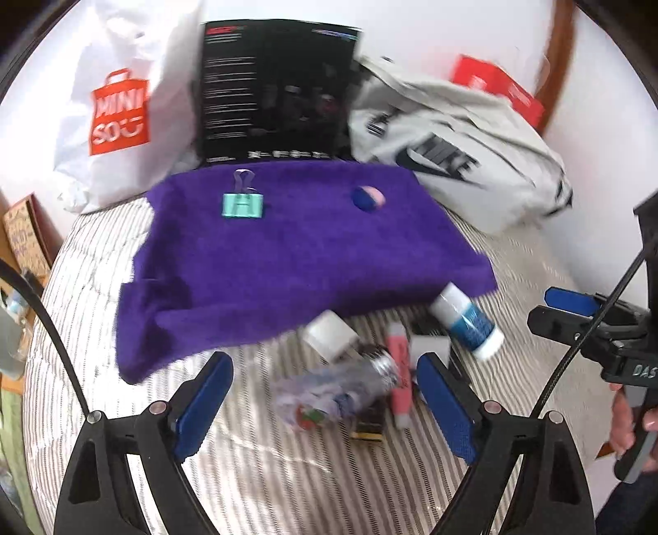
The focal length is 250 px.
For my depth test, please say which of the purple towel at pixel (287, 250) and the spot at pixel (381, 414) is the farther object.
(A) the spot at pixel (381, 414)
(B) the purple towel at pixel (287, 250)
(B) the purple towel at pixel (287, 250)
Which is closer to where the photo was taken from, the blue-and-pink cap at pixel (369, 197) or the teal binder clip at pixel (242, 204)?
(A) the blue-and-pink cap
(B) the teal binder clip
(B) the teal binder clip
I wonder if the white charger block at pixel (329, 336) is further away from the camera than the black headset box at pixel (279, 90).
(A) Yes
(B) No
(B) No
From the camera, how far is the spot at pixel (279, 213)?
(A) 6 in
(B) 3 in
(C) 11 in
(C) 11 in
What's the distance from my viewpoint to the white-and-blue bottle at pixel (469, 319)?
(A) 17 in
(B) 25 in
(C) 8 in
(D) 11 in
(C) 8 in
